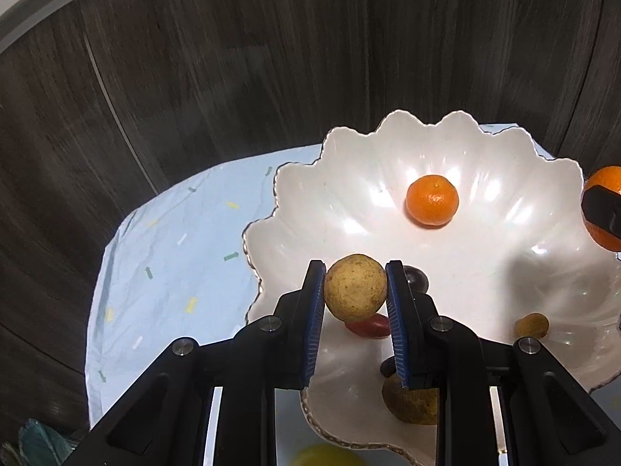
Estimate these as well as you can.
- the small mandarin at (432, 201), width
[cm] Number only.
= 4.5
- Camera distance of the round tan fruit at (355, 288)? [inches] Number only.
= 4.0
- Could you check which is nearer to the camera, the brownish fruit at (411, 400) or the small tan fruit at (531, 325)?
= brownish fruit
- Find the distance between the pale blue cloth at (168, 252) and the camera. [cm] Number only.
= 24.0
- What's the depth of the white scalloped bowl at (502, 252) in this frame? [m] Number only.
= 0.227
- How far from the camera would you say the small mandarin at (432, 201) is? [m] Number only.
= 0.233
